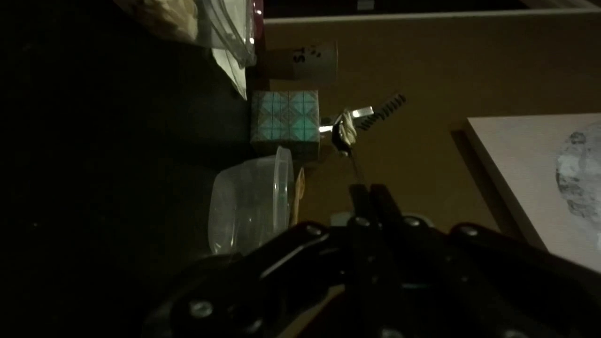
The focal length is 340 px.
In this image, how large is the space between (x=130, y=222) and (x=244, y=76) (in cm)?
37.2

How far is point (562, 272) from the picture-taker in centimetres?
9.9

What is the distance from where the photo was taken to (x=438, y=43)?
1313mm

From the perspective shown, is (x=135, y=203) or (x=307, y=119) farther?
(x=307, y=119)

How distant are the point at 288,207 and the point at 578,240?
575 mm

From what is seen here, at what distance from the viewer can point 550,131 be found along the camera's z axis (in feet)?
2.759

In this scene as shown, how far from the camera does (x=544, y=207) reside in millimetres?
677

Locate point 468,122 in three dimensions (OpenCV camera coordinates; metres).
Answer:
(0.429, -0.125, 0.897)

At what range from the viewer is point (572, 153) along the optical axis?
78.3 centimetres

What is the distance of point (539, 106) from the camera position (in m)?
0.981

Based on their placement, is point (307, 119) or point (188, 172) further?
point (307, 119)

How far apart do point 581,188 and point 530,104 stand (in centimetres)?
37.0

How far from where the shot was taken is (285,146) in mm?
659

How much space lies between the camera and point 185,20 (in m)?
0.242

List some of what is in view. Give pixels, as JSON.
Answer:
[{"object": "small spoon", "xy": [339, 141]}]

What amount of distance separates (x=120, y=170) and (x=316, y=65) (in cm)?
59.9

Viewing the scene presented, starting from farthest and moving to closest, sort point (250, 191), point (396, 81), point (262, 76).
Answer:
point (396, 81) → point (262, 76) → point (250, 191)

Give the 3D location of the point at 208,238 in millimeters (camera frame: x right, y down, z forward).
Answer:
(-106, 76, 385)
